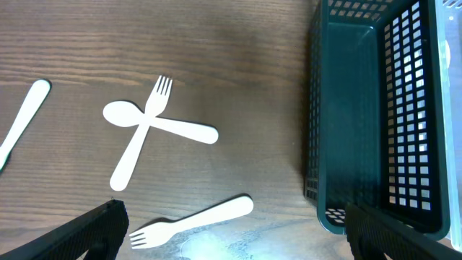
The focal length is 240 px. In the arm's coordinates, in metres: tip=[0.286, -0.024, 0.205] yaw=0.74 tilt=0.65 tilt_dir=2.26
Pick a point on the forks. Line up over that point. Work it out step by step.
Forks: at (131, 159)
Where the gripper would land: (224, 187)
Error right in the picture ≈ -0.125 m
Error up in the picture ≈ 0.035 m
Picture right, in the arm's axes = (cos(yaw), sin(yaw)) = (cos(0.74), sin(0.74)) = (0.738, 0.674)
Picture up, in the arm's axes = (-sin(yaw), cos(yaw)) = (-0.674, 0.738)
Move = error right * picture right + error up * picture up = -0.125 * (0.738, 0.674) + 0.035 * (-0.674, 0.738) = (-0.116, -0.058) m
New position = tip + move = (0.286, -0.024) + (-0.116, -0.058) = (0.170, -0.082) m
Distance to move = sqrt((-0.116)^2 + (-0.058)^2) = 0.130 m
Lined up before the move (within 0.02 m)? 0.130 >= 0.02, so no
